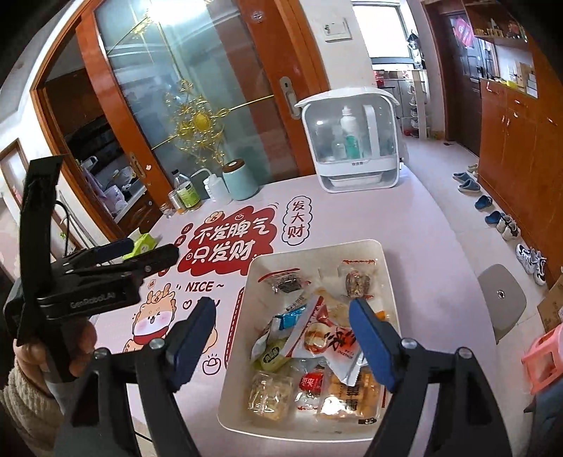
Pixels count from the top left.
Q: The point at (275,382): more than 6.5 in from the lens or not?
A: Yes
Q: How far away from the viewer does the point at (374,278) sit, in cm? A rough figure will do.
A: Roughly 36 cm from the viewpoint.
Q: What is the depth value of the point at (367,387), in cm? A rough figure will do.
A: 21 cm from the camera.
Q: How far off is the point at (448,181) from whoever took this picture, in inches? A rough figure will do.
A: 60 in, roughly.
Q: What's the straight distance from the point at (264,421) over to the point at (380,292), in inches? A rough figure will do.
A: About 12 in apart.
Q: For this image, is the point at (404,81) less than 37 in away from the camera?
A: No
